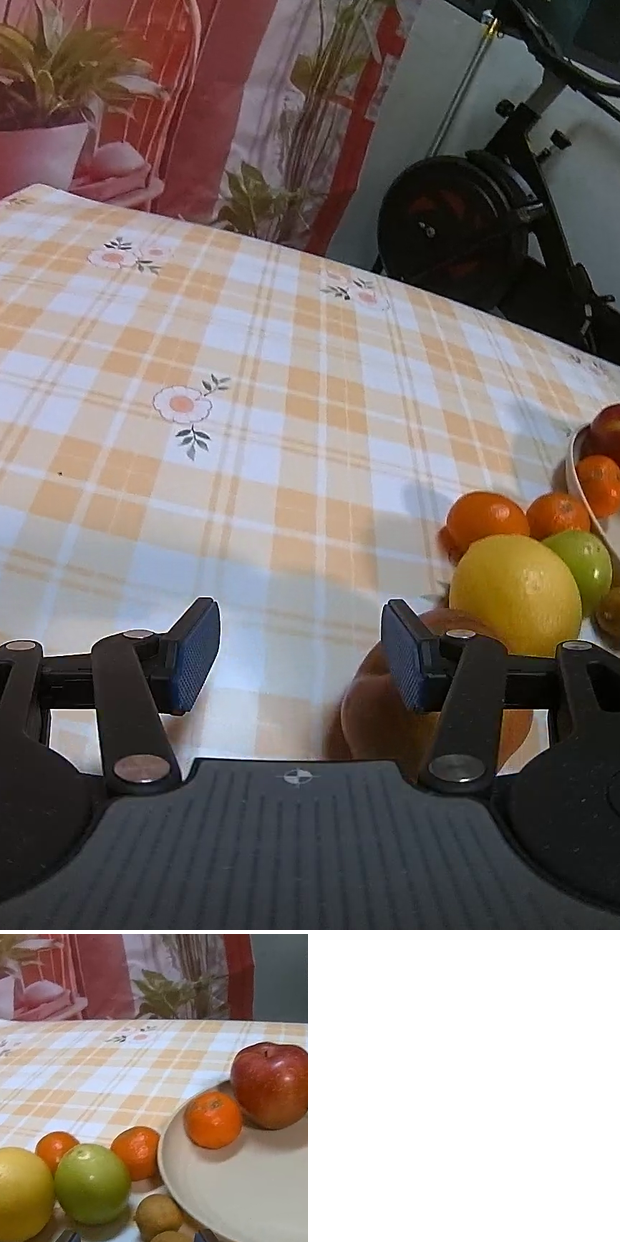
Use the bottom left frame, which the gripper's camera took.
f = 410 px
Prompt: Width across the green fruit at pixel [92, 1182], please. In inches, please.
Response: 1.8 inches.

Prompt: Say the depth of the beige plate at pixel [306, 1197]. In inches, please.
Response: 9.2 inches.

